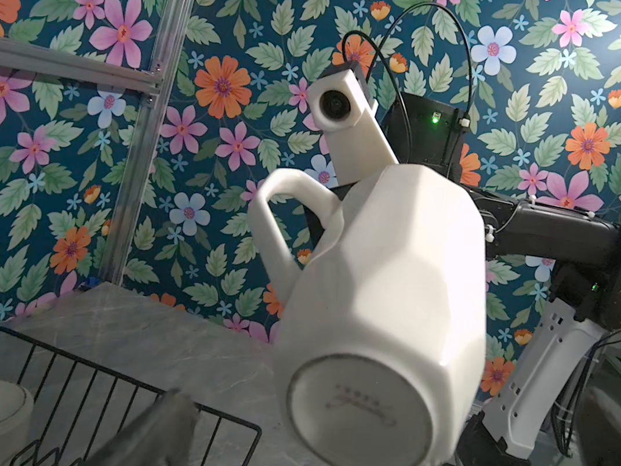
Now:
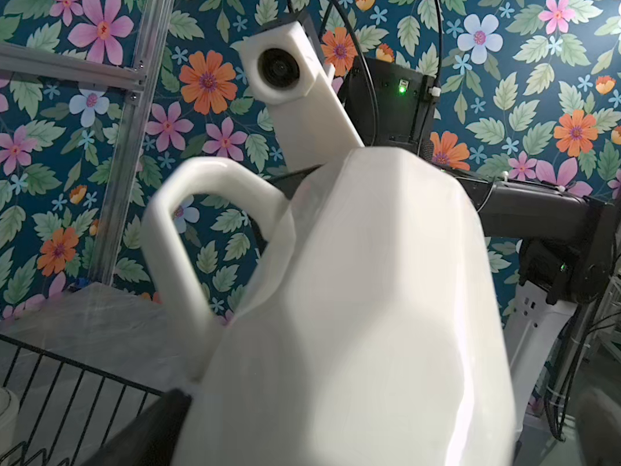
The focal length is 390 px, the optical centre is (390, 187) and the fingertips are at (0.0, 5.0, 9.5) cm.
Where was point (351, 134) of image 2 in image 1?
[388, 155]
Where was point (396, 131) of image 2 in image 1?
[429, 155]
